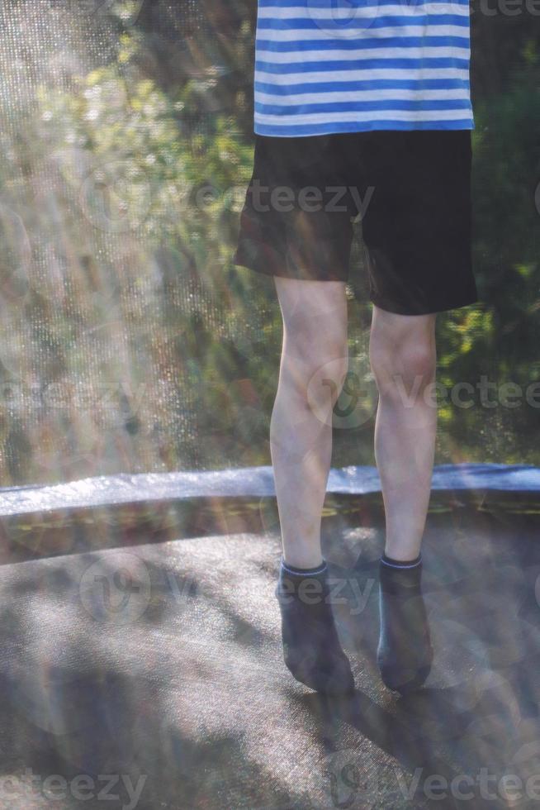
**What is the depth separation between the dark grey sock at <402, 626> and the point at <511, 211>, the farther of the two, in m?**
About 0.85 metres

**What is the depth separation between the point at <328, 104> and the point at <55, 211>, the farther of the two, in m?**
About 0.98 metres

**Distance of the black shorts at <375, 197> from the lens, in m?**
About 1.84 metres

**How far is the black shorts at <375, 197> away from the dark grey sock at <402, 626>, in m?**
About 0.59 metres

